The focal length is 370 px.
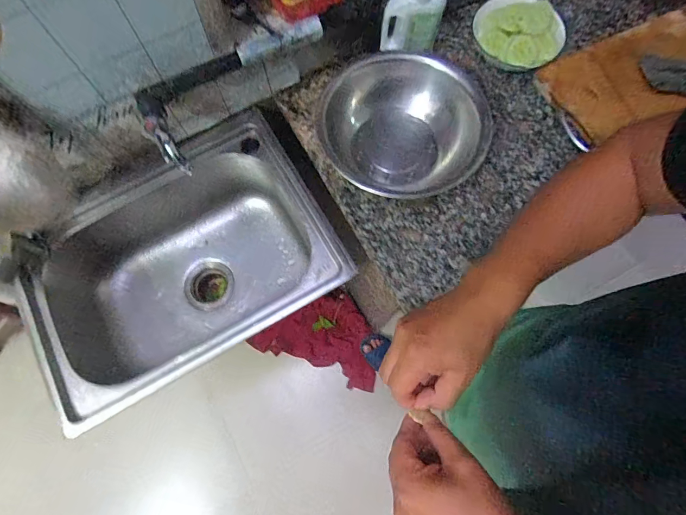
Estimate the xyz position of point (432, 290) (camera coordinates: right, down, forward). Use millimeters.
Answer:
(145, 55, 612)

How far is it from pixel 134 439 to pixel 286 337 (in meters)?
0.659

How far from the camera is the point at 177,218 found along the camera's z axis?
80.3 centimetres

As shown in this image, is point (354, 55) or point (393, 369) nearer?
point (393, 369)

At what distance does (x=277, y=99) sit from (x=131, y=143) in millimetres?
281

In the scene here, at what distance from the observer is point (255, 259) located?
0.822 m

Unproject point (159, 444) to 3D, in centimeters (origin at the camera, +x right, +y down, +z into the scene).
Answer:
(-65.0, 66.0, 126.2)

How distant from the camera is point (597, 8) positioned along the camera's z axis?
0.805m

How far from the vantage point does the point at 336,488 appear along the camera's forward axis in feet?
4.007

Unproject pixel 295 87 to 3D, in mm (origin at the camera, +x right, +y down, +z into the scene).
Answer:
(-94, -330, 725)

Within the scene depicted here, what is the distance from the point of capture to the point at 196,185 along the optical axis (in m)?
0.768

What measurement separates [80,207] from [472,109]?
28.40 inches

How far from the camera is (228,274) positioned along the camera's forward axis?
2.699 ft

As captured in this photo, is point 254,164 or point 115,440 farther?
point 115,440

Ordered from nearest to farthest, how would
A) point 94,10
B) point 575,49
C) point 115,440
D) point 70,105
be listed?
point 94,10 < point 70,105 < point 575,49 < point 115,440

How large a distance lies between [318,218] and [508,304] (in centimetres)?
40.0

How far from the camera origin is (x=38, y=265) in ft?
2.127

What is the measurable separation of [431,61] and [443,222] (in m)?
0.279

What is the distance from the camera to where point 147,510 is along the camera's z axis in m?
1.194

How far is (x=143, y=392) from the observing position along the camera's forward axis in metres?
0.567

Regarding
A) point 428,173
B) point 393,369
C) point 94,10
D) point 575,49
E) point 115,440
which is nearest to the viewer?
point 393,369

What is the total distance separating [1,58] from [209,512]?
1.318 m

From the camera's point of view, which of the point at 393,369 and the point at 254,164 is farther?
the point at 254,164
